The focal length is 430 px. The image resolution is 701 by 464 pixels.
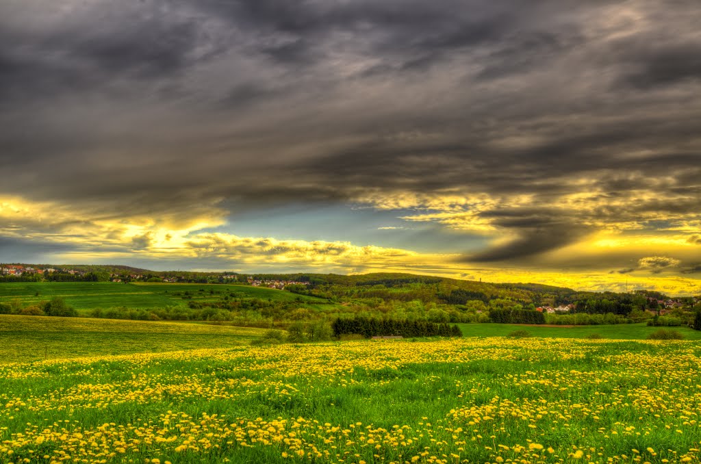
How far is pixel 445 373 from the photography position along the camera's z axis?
56.0 ft

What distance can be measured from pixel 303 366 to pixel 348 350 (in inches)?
361

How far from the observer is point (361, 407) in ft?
36.3

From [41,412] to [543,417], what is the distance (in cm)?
1284

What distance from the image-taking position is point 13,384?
1681cm

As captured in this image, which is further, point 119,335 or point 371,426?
point 119,335

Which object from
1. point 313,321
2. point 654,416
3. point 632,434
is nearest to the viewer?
point 632,434

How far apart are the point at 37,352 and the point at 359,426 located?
62812mm

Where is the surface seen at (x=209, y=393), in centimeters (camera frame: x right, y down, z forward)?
(-441, 508, 1349)

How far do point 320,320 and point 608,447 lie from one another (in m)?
71.6

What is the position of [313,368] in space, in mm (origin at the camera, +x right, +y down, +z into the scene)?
(-1583, 5796, 18266)

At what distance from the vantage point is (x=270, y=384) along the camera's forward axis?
1465 centimetres

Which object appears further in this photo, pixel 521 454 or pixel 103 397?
pixel 103 397

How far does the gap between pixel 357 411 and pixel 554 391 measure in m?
6.63

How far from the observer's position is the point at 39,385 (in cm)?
1639

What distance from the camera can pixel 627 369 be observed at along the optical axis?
17547 millimetres

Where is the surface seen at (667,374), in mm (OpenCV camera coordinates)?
(11885, 5332, 16156)

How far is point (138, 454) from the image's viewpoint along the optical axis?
7879 mm

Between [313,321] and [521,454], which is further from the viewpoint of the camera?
[313,321]

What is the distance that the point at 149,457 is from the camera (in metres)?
7.63

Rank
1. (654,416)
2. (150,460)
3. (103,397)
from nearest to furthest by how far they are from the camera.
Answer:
(150,460) < (654,416) < (103,397)

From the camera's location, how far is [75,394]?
14.2 metres

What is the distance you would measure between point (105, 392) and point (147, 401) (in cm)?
286
